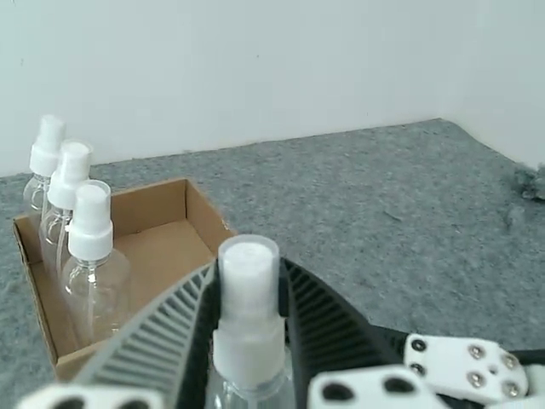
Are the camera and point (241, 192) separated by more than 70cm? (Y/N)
N
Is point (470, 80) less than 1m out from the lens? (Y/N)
Y
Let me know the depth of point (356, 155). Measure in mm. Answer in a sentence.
The camera sees point (356, 155) at a depth of 638mm.
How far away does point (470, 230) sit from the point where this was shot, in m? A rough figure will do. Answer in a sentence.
Looking through the camera, point (470, 230) is about 0.51m away.
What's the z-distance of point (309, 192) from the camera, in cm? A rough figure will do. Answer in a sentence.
Looking through the camera, point (309, 192) is about 53cm away.
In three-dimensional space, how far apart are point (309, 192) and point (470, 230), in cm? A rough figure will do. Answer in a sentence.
The straight-line distance between point (309, 192) and point (470, 230) is 22cm.
